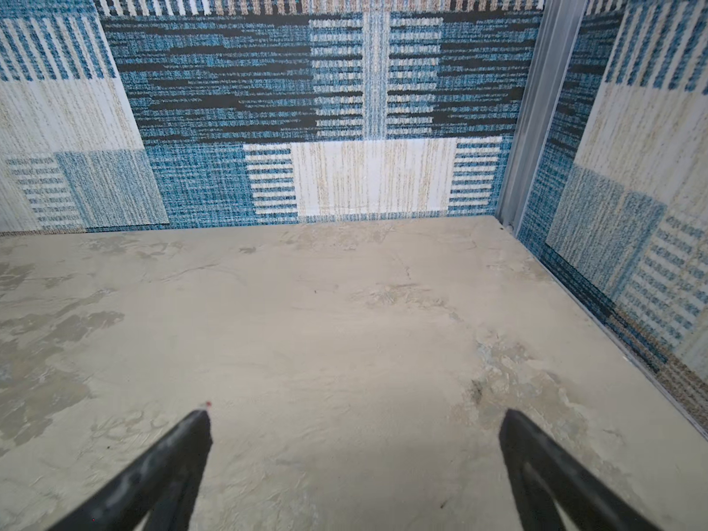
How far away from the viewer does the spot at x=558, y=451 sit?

76 millimetres.

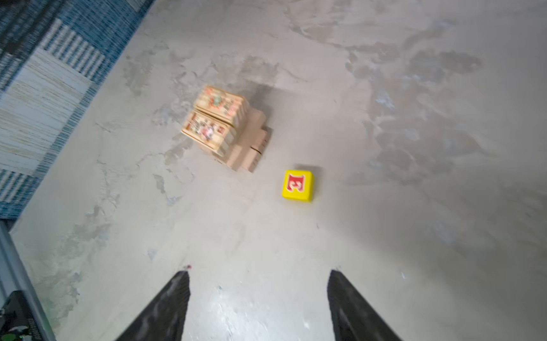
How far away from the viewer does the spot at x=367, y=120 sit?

245 millimetres.

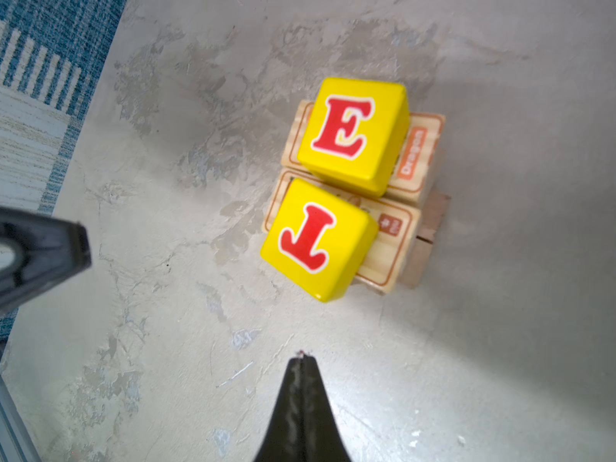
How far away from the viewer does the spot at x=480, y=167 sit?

147 millimetres.

